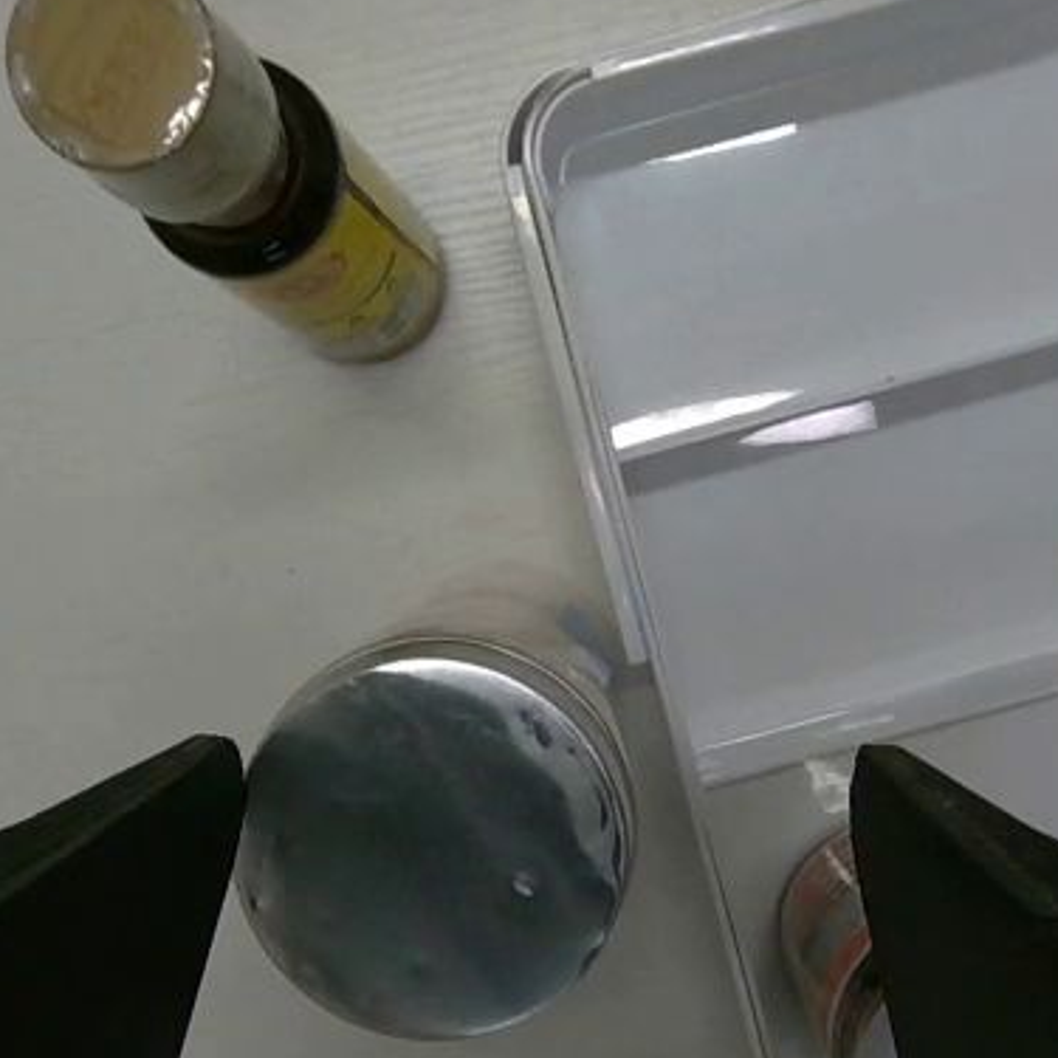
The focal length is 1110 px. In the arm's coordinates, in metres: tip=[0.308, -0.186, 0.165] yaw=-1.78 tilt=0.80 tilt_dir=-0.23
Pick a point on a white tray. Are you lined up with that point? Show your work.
White tray: pixel (969, 238)
Going straight down, the gripper lands at: (540, 762)
Error right in the picture ≈ 0.106 m
Error up in the picture ≈ 0.106 m
Picture right, in the arm's axes = (cos(yaw), sin(yaw)) = (cos(-1.78), sin(-1.78)) = (-0.208, -0.978)
Picture up, in the arm's axes = (-sin(yaw), cos(yaw)) = (0.978, -0.208)
Move = error right · picture right + error up · picture up = 0.106 · (-0.208, -0.978) + 0.106 · (0.978, -0.208) = (0.082, -0.126) m
Target = tip + move = (0.308, -0.186) + (0.082, -0.126) = (0.390, -0.312) m
Distance to move = √(0.082² + (-0.126)²) = 0.150 m
Lined up (within 0.02 m)? 0.150 ≥ 0.02, so no
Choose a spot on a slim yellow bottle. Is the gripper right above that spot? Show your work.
Slim yellow bottle: pixel (224, 142)
Going straight down, the gripper lands at: (540, 762)
Error right in the picture ≈ -0.042 m
Error up in the picture ≈ 0.084 m
Picture right, in the arm's axes = (cos(yaw), sin(yaw)) = (cos(-1.78), sin(-1.78)) = (-0.208, -0.978)
Picture up, in the arm's axes = (-sin(yaw), cos(yaw)) = (0.978, -0.208)
Move = error right · picture right + error up · picture up = -0.042 · (-0.208, -0.978) + 0.084 · (0.978, -0.208) = (0.091, 0.024) m
Target = tip + move = (0.308, -0.186) + (0.091, 0.024) = (0.399, -0.162) m
Distance to move = √(0.091² + 0.024²) = 0.094 m
Lined up (within 0.02 m)? 0.094 ≥ 0.02, so no
